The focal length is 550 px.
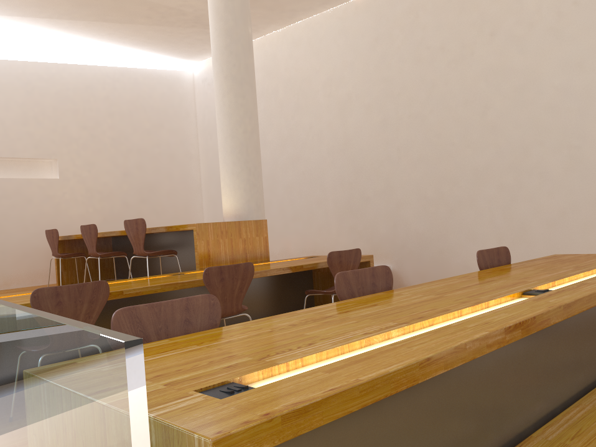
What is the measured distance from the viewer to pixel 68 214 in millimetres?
7432

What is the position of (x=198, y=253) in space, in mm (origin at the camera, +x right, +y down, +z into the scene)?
(-816, 247, 4514)

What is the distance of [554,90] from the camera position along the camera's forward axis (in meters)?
4.86

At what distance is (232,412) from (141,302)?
3358 mm

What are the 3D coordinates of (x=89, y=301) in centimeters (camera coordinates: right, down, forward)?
(-106, 39, 281)

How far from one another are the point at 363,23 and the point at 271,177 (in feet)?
7.85

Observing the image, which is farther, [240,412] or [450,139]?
[450,139]

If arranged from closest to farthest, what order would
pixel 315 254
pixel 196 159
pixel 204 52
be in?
pixel 315 254, pixel 204 52, pixel 196 159

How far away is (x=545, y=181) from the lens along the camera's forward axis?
494 centimetres

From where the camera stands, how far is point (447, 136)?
18.5 ft

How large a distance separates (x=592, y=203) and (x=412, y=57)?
2398 millimetres

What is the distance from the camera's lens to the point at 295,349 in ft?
4.39

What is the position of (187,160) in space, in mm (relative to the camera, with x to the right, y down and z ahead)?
(-1747, -999, 8756)

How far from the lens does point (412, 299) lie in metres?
2.02

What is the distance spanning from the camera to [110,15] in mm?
6667

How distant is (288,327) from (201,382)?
0.56 m

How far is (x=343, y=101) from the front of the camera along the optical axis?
664 centimetres

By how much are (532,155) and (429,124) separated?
116cm

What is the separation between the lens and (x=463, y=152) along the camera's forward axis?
552 cm

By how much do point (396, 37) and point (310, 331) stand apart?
203 inches

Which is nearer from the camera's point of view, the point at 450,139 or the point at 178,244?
the point at 450,139

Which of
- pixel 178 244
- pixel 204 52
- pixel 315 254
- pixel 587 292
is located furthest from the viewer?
pixel 204 52

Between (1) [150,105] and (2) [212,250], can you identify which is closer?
(2) [212,250]
